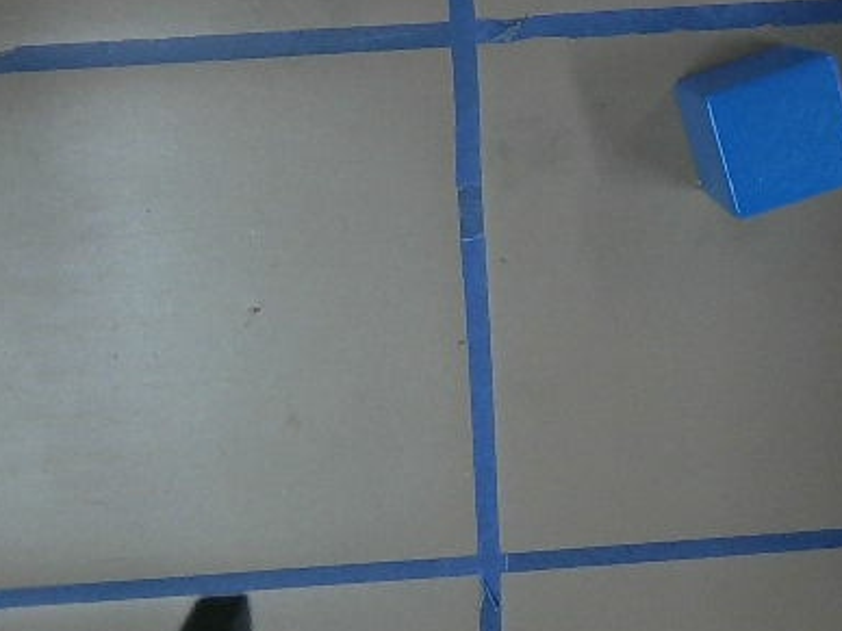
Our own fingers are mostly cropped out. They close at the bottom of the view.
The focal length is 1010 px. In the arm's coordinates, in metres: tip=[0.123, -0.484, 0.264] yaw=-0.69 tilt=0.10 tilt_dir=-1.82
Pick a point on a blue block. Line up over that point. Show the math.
Blue block: at (769, 129)
Going straight down, the gripper lands at: (479, 258)
Offset right in the picture ≈ 0.102 m
Offset up in the picture ≈ 0.056 m
Picture right, in the arm's axes = (cos(yaw), sin(yaw)) = (cos(-0.69), sin(-0.69)) = (0.771, -0.637)
Picture up, in the arm's axes = (-sin(yaw), cos(yaw)) = (0.637, 0.771)
Move = offset right × picture right + offset up × picture up = 0.102 × (0.771, -0.637) + 0.056 × (0.637, 0.771) = (0.114, -0.022) m
Target = tip + move = (0.123, -0.484) + (0.114, -0.022) = (0.237, -0.506) m
Distance to move = √(0.114² + (-0.022)²) = 0.116 m
Lined up already (within 0.02 m)? 0.116 ≥ 0.02, so no
